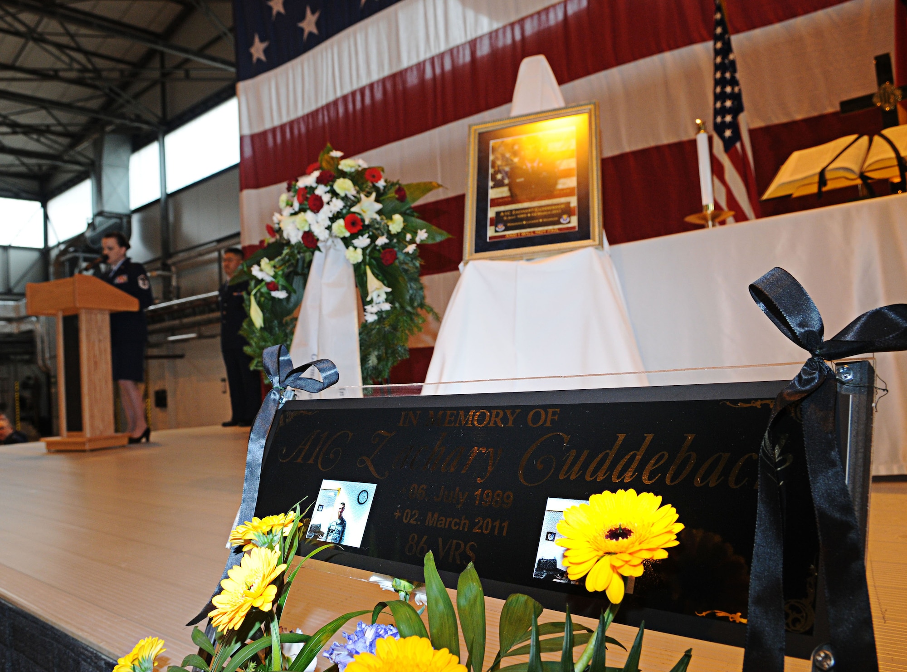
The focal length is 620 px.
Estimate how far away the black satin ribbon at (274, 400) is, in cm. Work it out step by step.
Endpoints: (279, 344), (201, 620)
Physical span ≈ 30.5 cm
Apparent span = √((279 - 201)² + (620 - 344)²) = 287 px
Distance = focal length · physical span / apparent span = 620 · 30.5 / 287 = 65.9 cm
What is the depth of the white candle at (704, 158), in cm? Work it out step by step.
Endpoints: (701, 120), (709, 209)
Physical span ≈ 25.1 cm
Apparent span = √((709 - 701)² + (209 - 120)²) = 89 px
Distance = focal length · physical span / apparent span = 620 · 25.1 / 89 = 174.9 cm
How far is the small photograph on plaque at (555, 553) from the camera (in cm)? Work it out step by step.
Endpoints: (565, 498), (554, 581)
Physical span ≈ 6.1 cm
Apparent span = √((565 - 554)² + (581 - 498)²) = 84 px
Distance = focal length · physical span / apparent span = 620 · 6.1 / 84 = 45.0 cm
